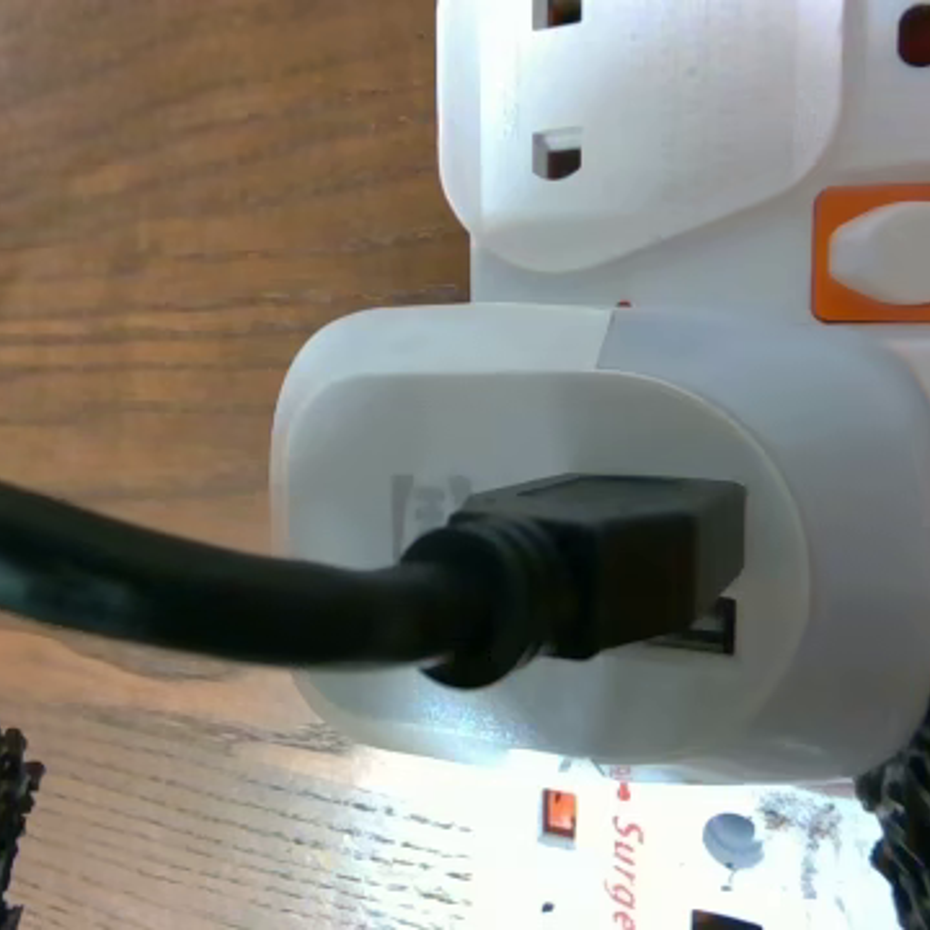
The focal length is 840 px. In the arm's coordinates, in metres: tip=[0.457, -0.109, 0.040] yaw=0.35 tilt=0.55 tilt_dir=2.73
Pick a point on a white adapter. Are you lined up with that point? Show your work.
White adapter: pixel (742, 166)
Going straight down, the gripper lands at: (403, 768)
Offset right in the image ~ 0.034 m
Offset up in the image ~ 0.069 m
Image right, in the arm's axes = (cos(yaw), sin(yaw)) = (cos(0.35), sin(0.35)) = (0.939, 0.343)
Image up, in the arm's axes = (-sin(yaw), cos(yaw)) = (-0.343, 0.939)
Move = offset right * image right + offset up * image up = 0.034 * (0.939, 0.343) + 0.069 * (-0.343, 0.939) = (0.008, 0.076) m
New position = tip + move = (0.457, -0.109) + (0.008, 0.076) = (0.465, -0.033) m
Distance to move = sqrt(0.008**2 + 0.076**2) = 0.076 m
Lined up (within 0.02 m)? 0.076 >= 0.02, so no
